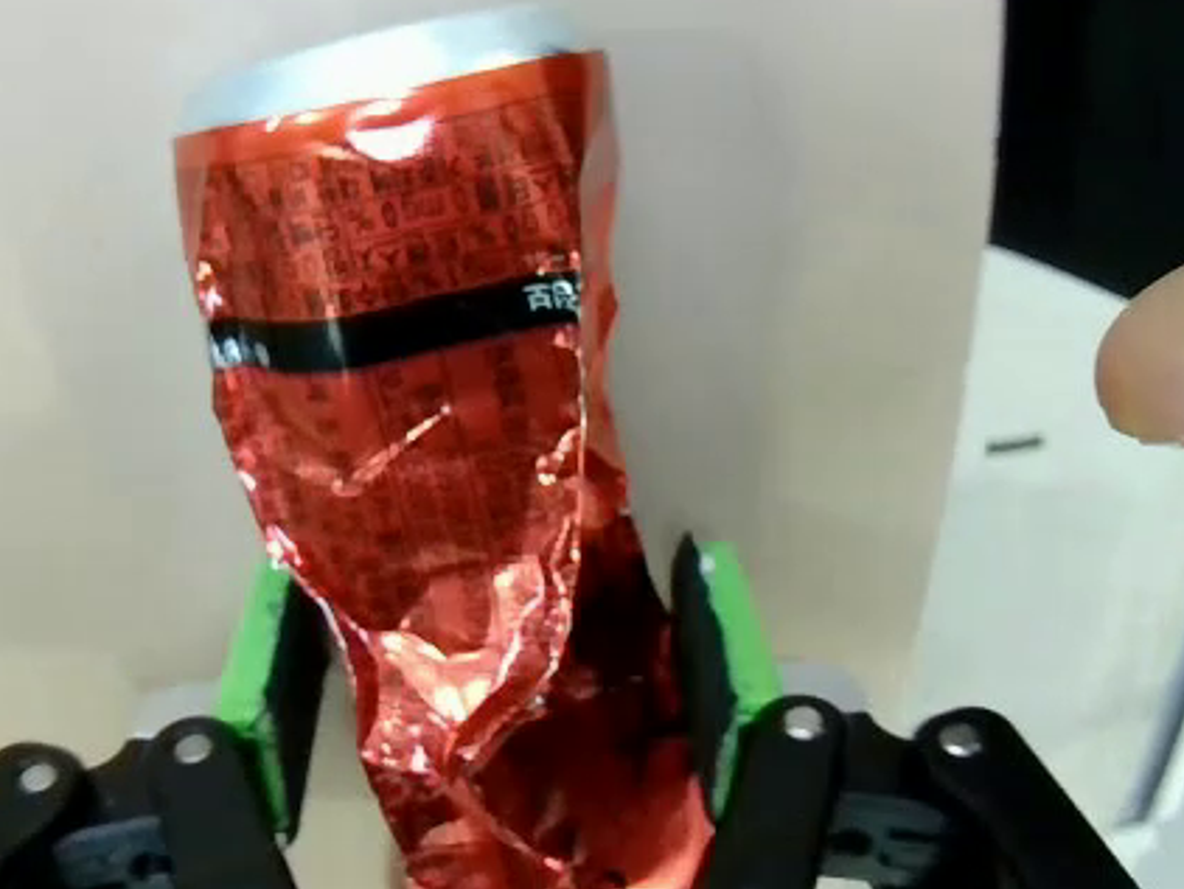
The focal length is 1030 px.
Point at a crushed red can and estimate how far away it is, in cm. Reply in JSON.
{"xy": [394, 192], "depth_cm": 9.7}
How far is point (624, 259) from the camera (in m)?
0.148
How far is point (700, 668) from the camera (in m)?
0.118
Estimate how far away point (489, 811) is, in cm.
11.2
